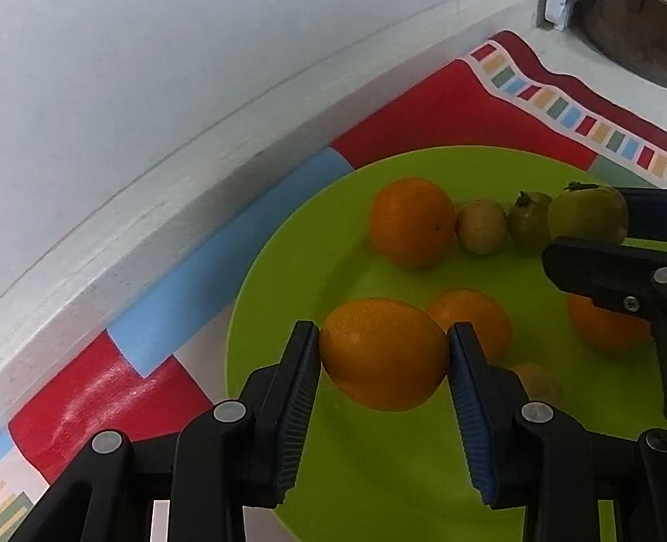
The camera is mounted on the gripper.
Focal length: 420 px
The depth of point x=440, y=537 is 0.13 m.
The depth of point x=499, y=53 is 0.27 m.
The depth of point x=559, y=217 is 0.12 m.
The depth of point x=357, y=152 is 0.23 m.
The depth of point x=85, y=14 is 0.12 m.
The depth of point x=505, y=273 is 0.19 m.
